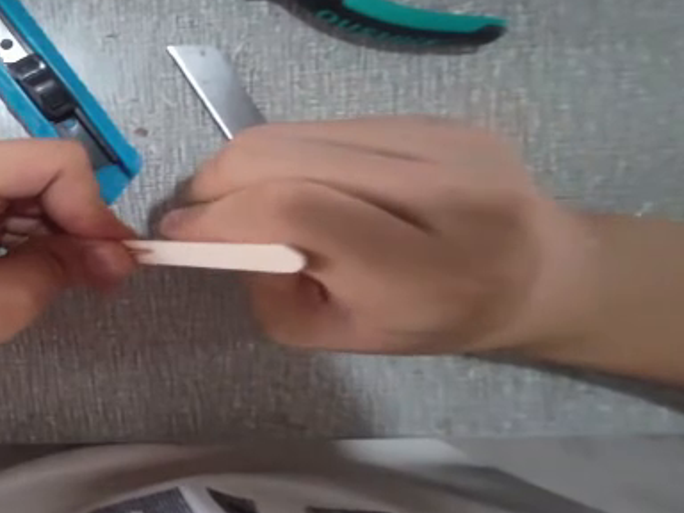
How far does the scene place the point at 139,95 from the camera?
22.6 cm

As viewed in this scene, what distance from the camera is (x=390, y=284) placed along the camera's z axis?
155 mm

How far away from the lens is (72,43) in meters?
0.211

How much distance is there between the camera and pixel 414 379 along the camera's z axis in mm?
300

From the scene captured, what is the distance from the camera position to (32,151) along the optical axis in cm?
14.1

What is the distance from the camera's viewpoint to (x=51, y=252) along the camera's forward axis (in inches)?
6.46

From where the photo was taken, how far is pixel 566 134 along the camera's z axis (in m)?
0.302
